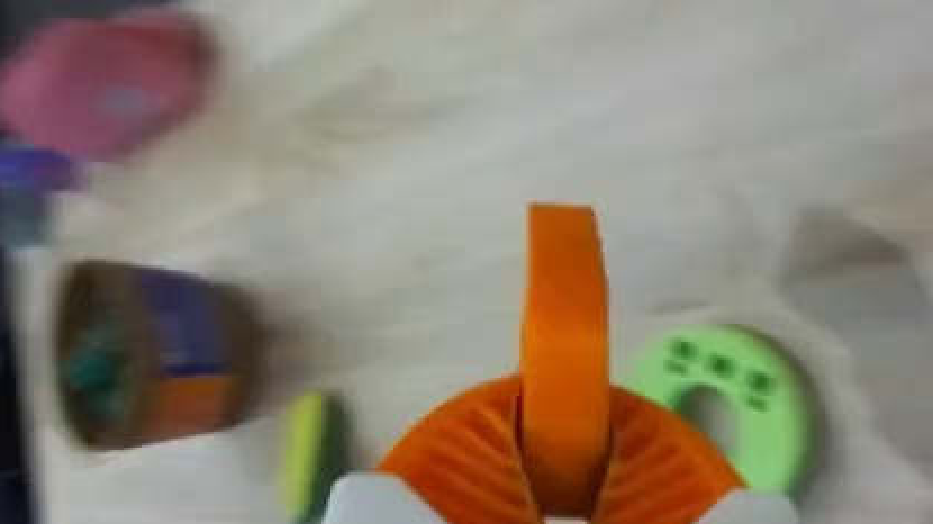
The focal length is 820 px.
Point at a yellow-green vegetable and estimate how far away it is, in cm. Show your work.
Location: (306, 459)
Opposite edges: (283, 459), (350, 465)
Size in the image = sqrt((350 - 283)^2 + (465 - 459)^2) = 67 px
Actual size ≈ 4.3 cm
Distance = focal length * actual size / size in the image = 820 * 4.3 / 67 = 52.6 cm
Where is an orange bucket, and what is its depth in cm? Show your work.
Location: (145, 354)
Opposite edges: (55, 355), (261, 355)
Size in the image = 261 - 55 = 206 px
Actual size ≈ 14.8 cm
Distance = focal length * actual size / size in the image = 820 * 14.8 / 206 = 58.9 cm
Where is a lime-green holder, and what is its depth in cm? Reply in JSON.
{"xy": [736, 396], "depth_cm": 35.2}
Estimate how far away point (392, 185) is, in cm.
51.6
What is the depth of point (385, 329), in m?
0.52
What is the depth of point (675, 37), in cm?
39.1
